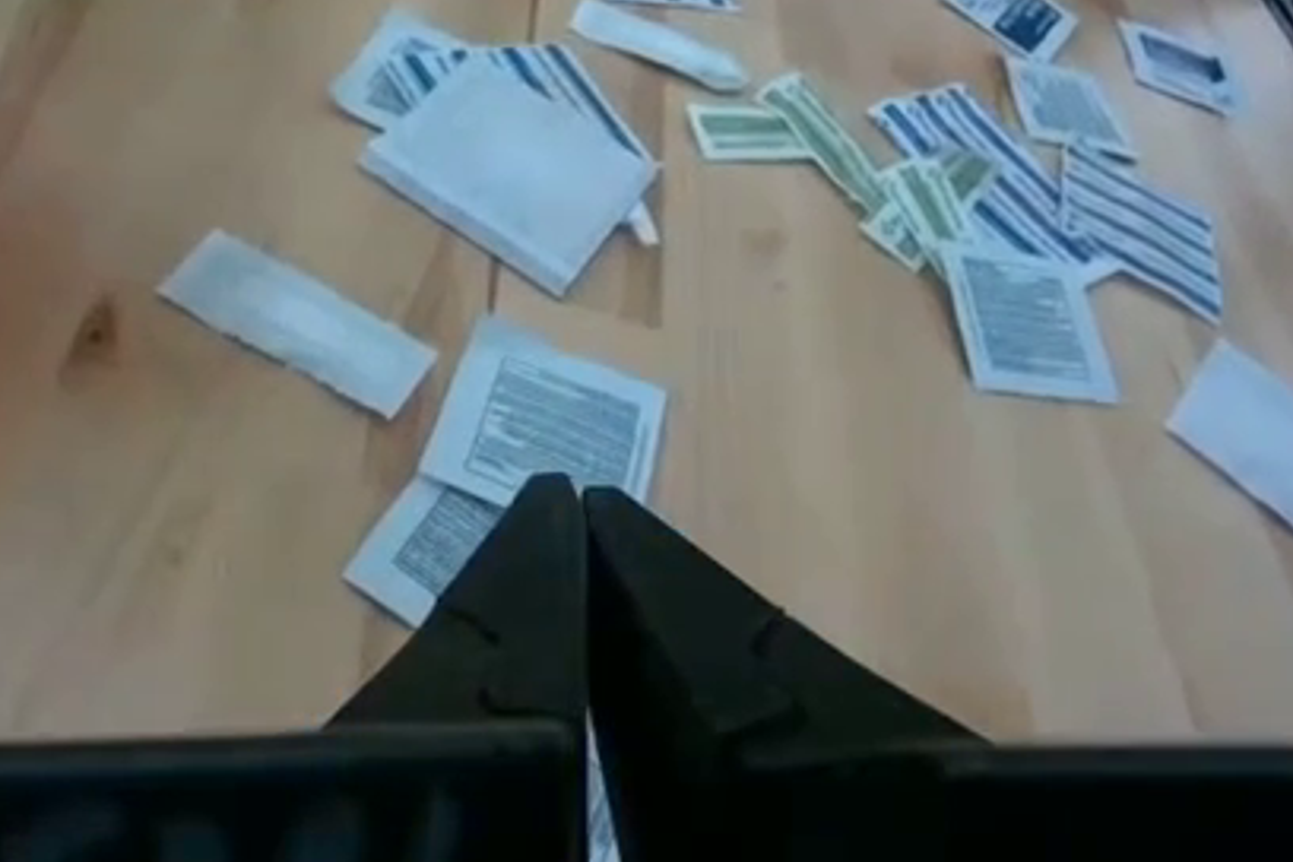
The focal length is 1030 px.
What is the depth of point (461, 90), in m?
0.288
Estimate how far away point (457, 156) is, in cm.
27.2
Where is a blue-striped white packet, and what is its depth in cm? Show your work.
Location: (1145, 226)
Opposite edges: (1061, 184), (1221, 275)
Apparent span = sqrt((1221 - 1061)**2 + (275 - 184)**2) = 184 px
Actual span ~ 6.3 cm
Depth = focal length * actual span / apparent span = 1030 * 6.3 / 184 = 35.3 cm
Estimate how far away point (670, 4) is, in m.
0.352
